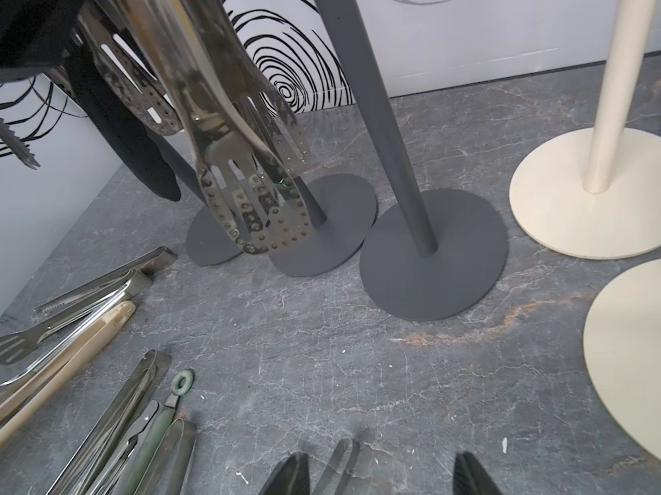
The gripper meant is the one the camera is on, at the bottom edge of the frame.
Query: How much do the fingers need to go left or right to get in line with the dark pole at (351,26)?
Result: 16 millimeters left
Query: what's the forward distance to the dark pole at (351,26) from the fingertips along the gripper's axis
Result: About 142 millimeters
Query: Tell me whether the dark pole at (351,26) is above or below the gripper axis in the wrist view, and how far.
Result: 118 millimeters up
